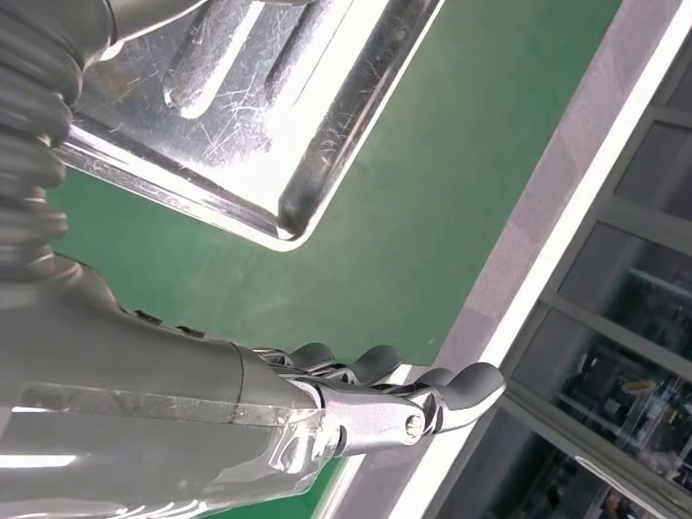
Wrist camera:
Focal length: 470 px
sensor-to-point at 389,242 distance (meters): 0.49
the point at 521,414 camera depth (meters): 2.58
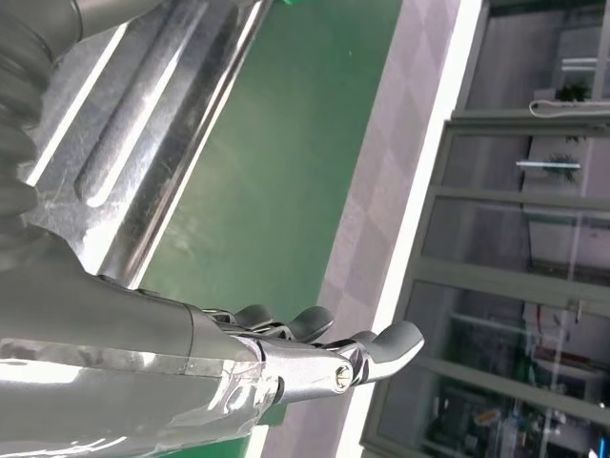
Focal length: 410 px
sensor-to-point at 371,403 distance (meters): 2.68
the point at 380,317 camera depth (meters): 2.64
